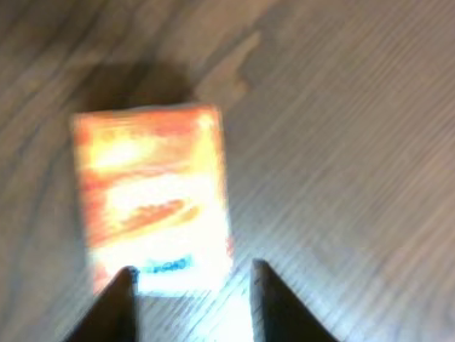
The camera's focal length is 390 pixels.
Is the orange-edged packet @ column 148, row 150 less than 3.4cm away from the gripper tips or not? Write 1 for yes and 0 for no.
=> 0
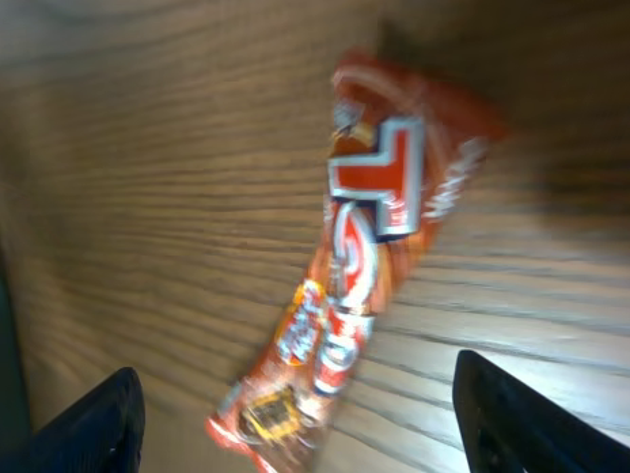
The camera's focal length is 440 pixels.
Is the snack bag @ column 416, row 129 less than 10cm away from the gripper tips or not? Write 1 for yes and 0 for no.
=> 1
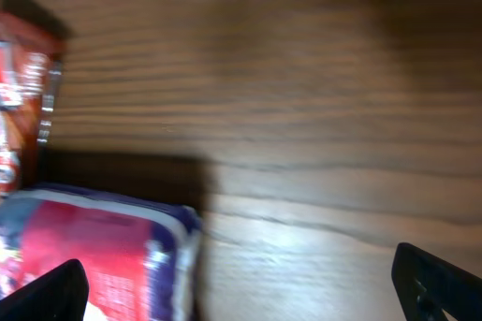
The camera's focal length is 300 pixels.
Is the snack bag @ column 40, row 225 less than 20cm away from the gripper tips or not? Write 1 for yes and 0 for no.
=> 1
